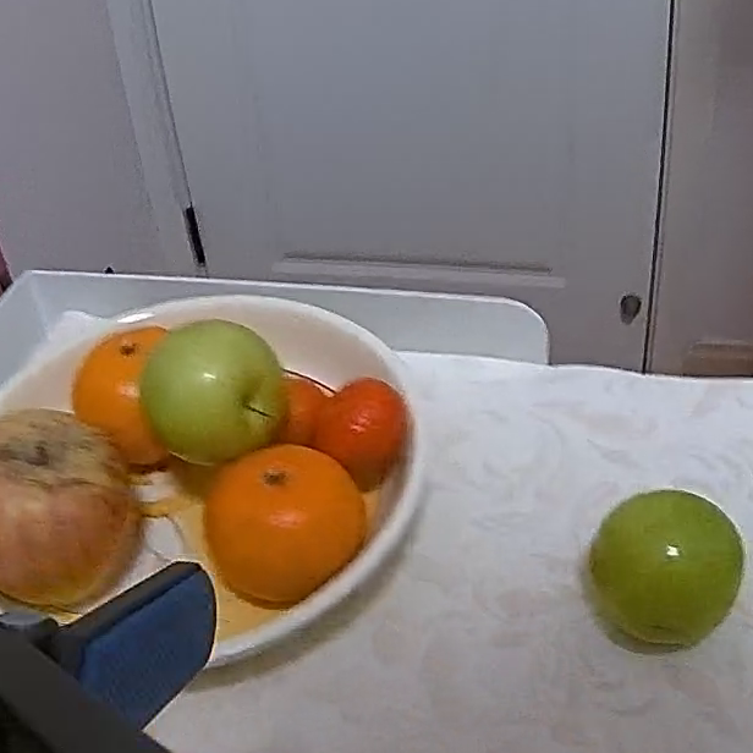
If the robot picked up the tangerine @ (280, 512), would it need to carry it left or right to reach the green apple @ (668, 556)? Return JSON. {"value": "right"}
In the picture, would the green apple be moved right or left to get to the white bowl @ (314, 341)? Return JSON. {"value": "left"}
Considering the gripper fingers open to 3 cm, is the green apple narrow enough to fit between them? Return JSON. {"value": false}
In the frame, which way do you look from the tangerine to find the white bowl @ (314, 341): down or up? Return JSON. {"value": "up"}
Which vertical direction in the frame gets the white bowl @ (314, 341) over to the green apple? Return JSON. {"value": "down"}
